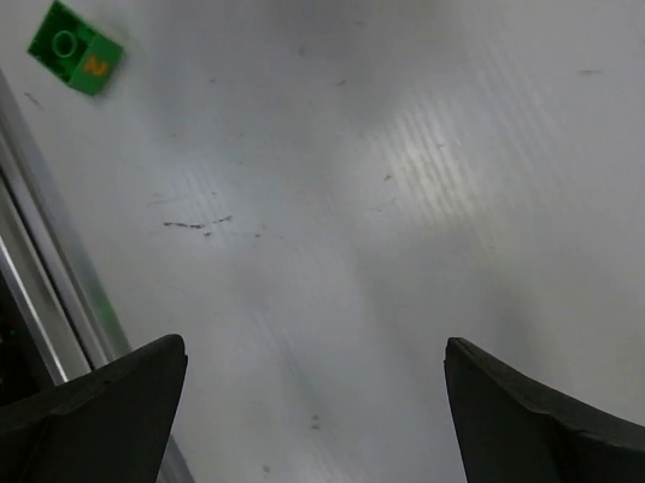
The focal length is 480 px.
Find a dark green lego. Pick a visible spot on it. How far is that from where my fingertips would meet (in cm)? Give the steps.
Where the fingertips would meet: at (312, 346), depth ≈ 14.9 cm
Dark green lego: at (68, 45), depth ≈ 24.4 cm
Forward = object depth - fingertip depth = 24.4 - 14.9 = 9.5 cm
Right of the fingertips ≈ -13.1 cm
Down from the fingertips ≈ -14.4 cm
Distance = √(forward² + right² + down²) = √(9.5² + (-13.1)² + (-14.4)²) = 21.7 cm
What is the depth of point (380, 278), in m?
0.237
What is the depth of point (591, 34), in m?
0.207
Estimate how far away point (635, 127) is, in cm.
20.7
